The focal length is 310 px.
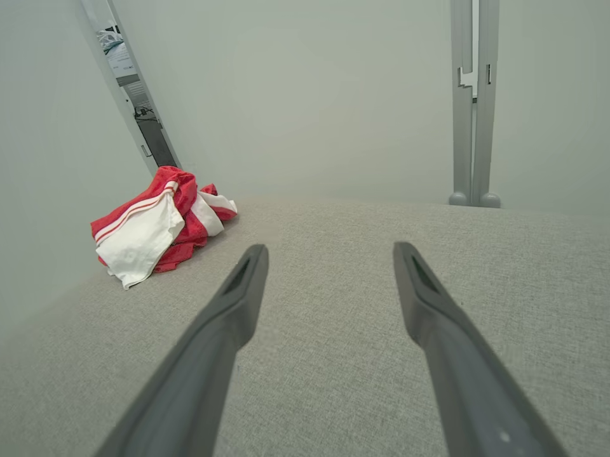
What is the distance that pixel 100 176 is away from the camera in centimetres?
82.6

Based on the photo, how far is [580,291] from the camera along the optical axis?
0.229 m

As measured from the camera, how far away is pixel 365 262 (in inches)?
12.76

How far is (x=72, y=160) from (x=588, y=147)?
110.2 centimetres

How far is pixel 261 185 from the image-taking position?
1030 mm

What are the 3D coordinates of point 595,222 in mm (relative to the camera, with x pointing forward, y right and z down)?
(308, 306, -6)

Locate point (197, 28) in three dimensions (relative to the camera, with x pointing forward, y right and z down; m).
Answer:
(0.854, -0.294, -0.549)

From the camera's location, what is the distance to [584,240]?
0.284 m

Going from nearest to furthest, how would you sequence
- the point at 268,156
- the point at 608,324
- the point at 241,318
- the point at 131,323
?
1. the point at 241,318
2. the point at 608,324
3. the point at 131,323
4. the point at 268,156

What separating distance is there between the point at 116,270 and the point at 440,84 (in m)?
0.647

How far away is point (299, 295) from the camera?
0.305 meters

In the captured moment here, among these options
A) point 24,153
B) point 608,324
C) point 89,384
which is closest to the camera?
point 608,324

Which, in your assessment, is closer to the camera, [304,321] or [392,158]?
[304,321]

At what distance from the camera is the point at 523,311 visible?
22.6 centimetres

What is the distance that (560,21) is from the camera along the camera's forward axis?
1.514 feet

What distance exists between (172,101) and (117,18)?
11.46 inches

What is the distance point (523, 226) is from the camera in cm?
32.4

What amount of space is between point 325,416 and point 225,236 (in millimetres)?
312

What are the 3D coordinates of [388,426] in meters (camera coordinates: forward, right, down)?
(0.185, 0.050, 0.120)

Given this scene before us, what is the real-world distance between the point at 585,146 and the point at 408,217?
0.411 metres

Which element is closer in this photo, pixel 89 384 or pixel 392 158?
pixel 89 384

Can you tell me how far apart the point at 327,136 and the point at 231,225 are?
426 millimetres
